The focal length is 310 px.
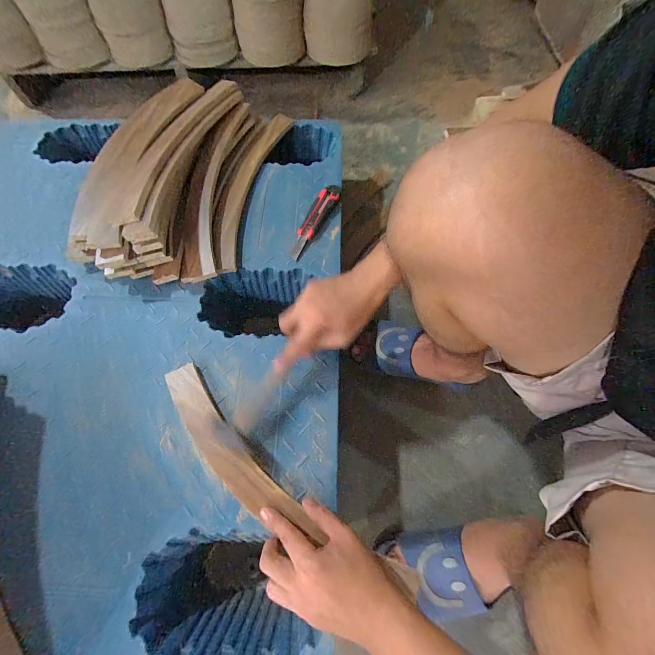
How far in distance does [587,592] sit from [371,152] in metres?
0.95

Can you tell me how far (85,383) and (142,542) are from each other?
0.26m

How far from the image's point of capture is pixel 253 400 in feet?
1.57

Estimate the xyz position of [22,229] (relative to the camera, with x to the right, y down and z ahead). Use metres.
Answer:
(-0.603, -0.194, 0.615)

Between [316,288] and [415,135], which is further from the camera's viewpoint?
[415,135]

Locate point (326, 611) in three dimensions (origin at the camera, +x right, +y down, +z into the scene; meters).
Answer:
(-0.001, 0.293, 0.322)

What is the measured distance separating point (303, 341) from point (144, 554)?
0.34m

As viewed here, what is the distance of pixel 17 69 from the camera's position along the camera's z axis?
90.1cm

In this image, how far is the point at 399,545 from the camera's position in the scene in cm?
49.5

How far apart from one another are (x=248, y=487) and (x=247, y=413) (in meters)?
0.10

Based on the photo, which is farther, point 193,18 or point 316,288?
point 193,18

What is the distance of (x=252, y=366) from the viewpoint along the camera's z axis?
0.50 meters

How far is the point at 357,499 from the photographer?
54.9cm

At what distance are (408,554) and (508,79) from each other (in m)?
1.42

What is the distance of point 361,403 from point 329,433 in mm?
179

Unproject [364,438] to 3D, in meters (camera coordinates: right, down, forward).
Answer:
(0.072, 0.217, 0.609)

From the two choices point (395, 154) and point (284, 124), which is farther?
point (395, 154)

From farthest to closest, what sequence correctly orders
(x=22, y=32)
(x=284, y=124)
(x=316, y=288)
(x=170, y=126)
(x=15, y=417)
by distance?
(x=22, y=32)
(x=284, y=124)
(x=170, y=126)
(x=15, y=417)
(x=316, y=288)

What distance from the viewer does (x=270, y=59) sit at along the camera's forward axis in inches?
34.78

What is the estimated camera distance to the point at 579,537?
11.04 inches

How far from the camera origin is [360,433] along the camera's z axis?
0.61 metres

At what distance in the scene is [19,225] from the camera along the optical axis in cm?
62.0

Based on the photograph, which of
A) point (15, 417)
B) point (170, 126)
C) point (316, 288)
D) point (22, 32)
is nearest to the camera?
point (316, 288)
